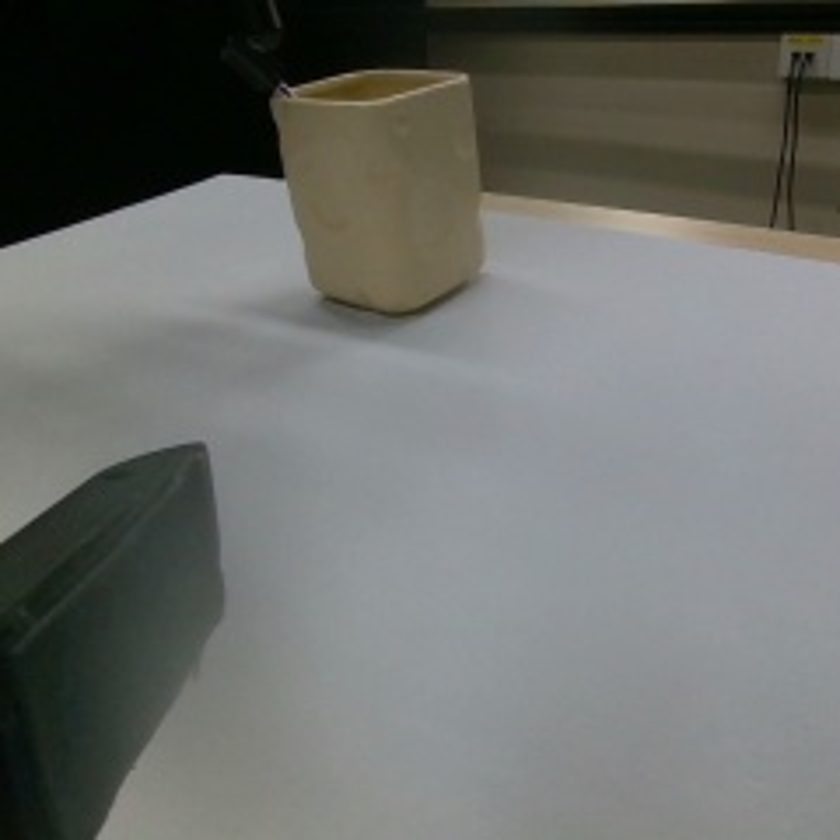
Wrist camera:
**How wide do my fingers need to spread to hold the cup? Reply in plain English.**
About 98 millimetres, judging by the image.

